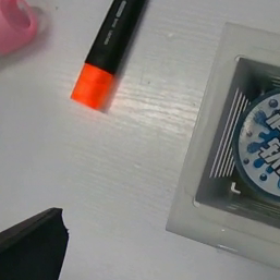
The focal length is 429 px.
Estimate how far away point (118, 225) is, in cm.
35.4
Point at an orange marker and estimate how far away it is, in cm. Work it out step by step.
Location: (110, 46)
Edges: (95, 39), (127, 52)
Span in pixels = sqrt((127 - 95)^2 + (52 - 39)^2) = 35 px
Physical span: about 2.7 cm
Depth = focal length * physical span / span in pixels = 429 * 2.7 / 35 = 33.1 cm
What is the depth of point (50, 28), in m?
0.37
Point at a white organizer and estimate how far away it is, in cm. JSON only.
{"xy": [205, 201], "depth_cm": 21.7}
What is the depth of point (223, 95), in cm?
20.5
